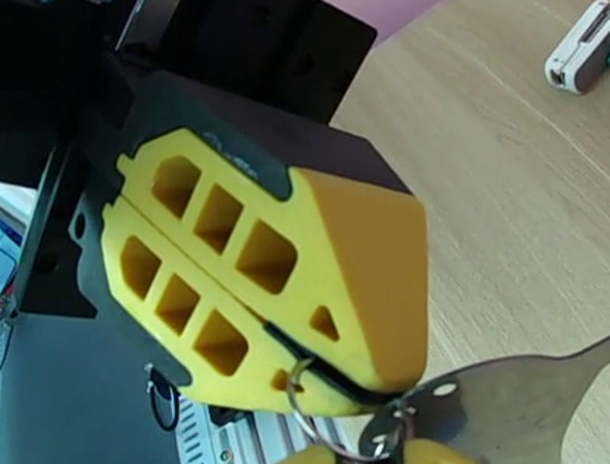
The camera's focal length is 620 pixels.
### What depth does the camera see the spot at pixel (6, 175) at? Tell me briefly.
Somewhere near 15.3 cm.

### What depth does the camera see the spot at pixel (541, 169) at? Tell me briefly.
Roughly 47.7 cm.

### Measure the spot at pixel (435, 121) to the spot at pixel (6, 175), straight line. Tell me briefly.
Best guess: 48.5 cm.

### Estimate the distance between the camera and the spot at pixel (350, 385). Tell me briefly.
About 10.3 cm.

### Camera distance of the spot at pixel (324, 38)? Answer in a sentence.
It's about 15.1 cm away.

### What distance is the spot at pixel (444, 339) from the camera at? Answer in a sentence.
Its depth is about 44.7 cm.

### closer to camera: the spot at pixel (285, 312) or the spot at pixel (435, 121)? Answer in a sentence.
The spot at pixel (285, 312) is closest.

